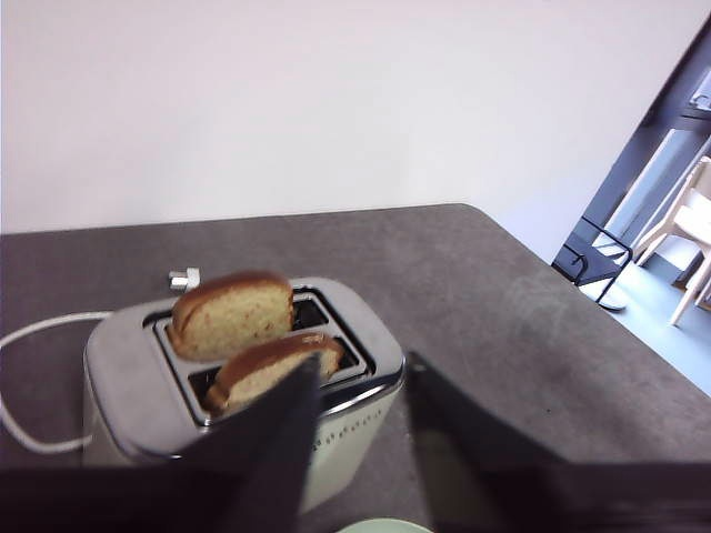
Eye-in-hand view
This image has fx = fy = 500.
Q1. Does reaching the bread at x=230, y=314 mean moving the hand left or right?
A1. Left.

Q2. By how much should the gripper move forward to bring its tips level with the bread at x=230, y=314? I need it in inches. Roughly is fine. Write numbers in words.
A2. Ten inches.

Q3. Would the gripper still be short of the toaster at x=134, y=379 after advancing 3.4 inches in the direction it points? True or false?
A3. True.

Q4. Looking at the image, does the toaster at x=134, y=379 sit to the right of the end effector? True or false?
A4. False.

